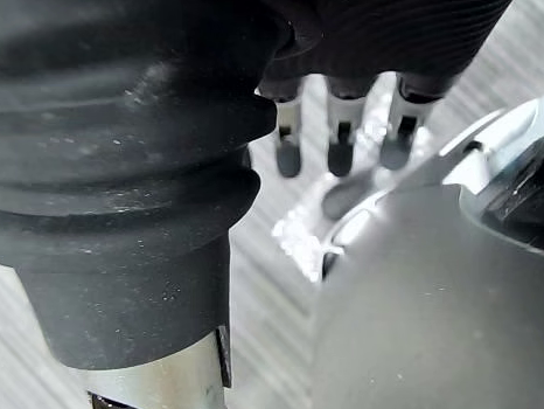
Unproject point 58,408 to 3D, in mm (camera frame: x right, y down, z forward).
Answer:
(-375, 360, 633)

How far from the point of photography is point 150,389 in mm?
77

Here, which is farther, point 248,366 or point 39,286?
point 248,366

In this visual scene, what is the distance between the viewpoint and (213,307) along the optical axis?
81mm

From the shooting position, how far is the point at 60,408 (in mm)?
633

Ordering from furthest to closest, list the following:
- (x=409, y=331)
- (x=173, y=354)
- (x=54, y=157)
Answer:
(x=409, y=331)
(x=173, y=354)
(x=54, y=157)

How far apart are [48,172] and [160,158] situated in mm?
16

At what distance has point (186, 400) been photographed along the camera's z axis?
82 millimetres

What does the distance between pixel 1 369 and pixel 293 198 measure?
0.606 m

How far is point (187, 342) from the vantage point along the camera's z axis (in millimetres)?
77

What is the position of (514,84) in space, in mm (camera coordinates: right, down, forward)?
(376, -186, 528)

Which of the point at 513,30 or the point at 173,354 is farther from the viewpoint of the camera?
the point at 513,30

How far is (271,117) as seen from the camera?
2.90 inches

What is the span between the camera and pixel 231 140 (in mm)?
64

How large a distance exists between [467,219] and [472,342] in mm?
57

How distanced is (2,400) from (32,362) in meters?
0.100

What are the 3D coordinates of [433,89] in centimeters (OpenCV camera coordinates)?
(7.0, -5.0, 14.9)

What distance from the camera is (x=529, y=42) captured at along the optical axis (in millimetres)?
524

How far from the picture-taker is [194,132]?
0.191 ft

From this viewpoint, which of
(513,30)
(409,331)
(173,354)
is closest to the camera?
(173,354)

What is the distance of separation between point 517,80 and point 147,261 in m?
0.647

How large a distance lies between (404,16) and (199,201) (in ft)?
0.220

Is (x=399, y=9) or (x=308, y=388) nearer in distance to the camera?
(x=399, y=9)
